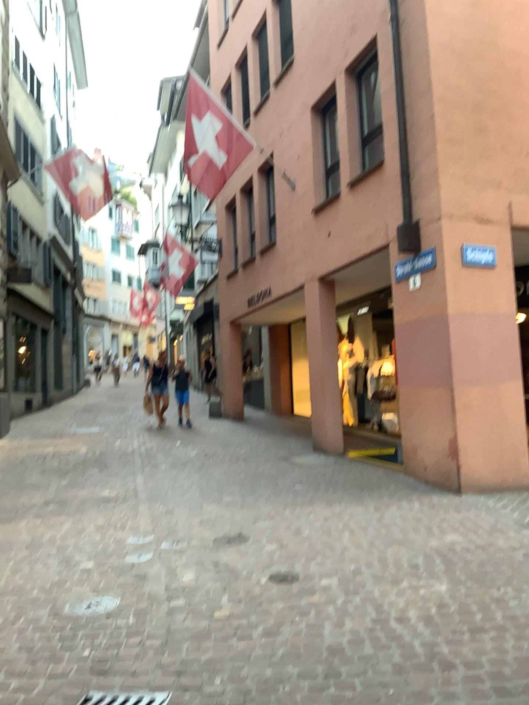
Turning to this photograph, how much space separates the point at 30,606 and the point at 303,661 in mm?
1681

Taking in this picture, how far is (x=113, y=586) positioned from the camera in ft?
12.3

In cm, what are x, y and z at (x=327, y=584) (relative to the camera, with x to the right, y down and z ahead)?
(39, 146, 361)

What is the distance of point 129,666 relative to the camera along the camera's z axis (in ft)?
8.66

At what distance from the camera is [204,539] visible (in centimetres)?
441

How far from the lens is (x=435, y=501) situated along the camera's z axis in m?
4.76

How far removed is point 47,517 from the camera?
488cm

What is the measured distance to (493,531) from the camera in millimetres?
4059

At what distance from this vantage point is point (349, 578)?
3.67 m

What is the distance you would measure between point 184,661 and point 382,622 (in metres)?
1.02

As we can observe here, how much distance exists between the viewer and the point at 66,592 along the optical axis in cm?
363

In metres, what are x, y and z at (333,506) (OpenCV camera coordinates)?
(0.57, 1.33, 4.84)

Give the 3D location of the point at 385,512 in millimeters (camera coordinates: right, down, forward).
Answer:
(956, 1308, 4609)

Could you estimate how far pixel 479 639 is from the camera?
282 cm
